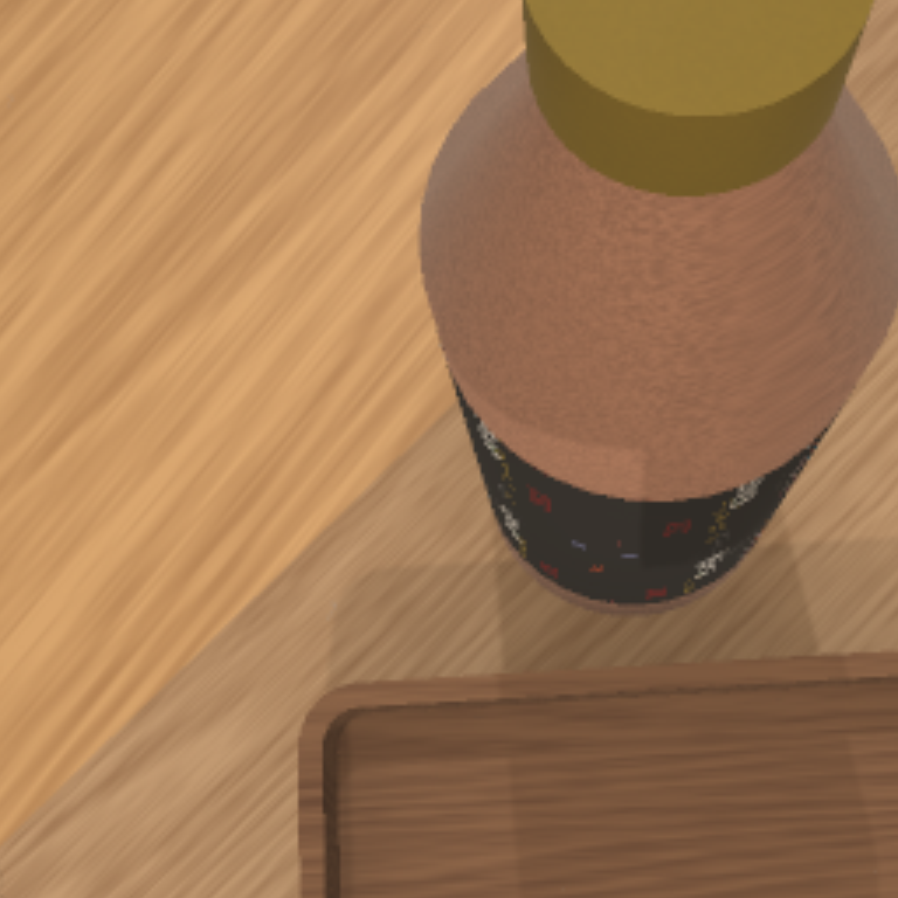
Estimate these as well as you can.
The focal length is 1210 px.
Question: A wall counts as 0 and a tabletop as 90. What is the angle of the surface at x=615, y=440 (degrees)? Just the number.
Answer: 27

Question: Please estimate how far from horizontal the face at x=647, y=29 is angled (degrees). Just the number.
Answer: 0

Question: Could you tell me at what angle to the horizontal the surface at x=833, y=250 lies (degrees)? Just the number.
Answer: 62

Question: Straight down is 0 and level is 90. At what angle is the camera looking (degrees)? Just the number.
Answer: 18

